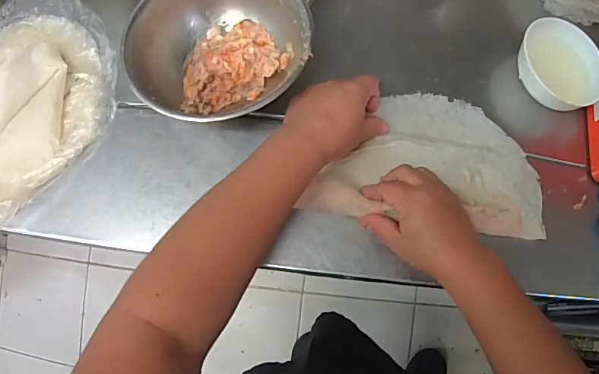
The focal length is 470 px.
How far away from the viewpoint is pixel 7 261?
4.021ft

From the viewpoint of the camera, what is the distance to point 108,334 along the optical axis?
0.26 meters

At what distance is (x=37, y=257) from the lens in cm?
124.0

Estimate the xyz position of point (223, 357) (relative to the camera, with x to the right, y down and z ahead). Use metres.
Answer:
(-0.208, 0.454, 1.188)

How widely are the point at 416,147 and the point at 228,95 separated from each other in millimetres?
190

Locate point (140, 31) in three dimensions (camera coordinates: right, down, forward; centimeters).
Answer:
(-15.0, -14.9, 40.9)

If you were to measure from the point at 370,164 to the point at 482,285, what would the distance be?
16.1cm

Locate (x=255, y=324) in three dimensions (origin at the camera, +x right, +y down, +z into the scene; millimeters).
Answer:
(-115, 359, 1183)

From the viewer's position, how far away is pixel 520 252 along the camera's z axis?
44.0 centimetres

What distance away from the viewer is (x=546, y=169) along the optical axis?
1.498 ft

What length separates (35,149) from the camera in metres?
0.43

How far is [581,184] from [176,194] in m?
0.43

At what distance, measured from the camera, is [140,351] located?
253 millimetres

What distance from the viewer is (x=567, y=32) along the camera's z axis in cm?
44.2

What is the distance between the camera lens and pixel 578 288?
427mm

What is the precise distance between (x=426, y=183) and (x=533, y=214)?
0.448 feet

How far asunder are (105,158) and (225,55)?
15.8 centimetres
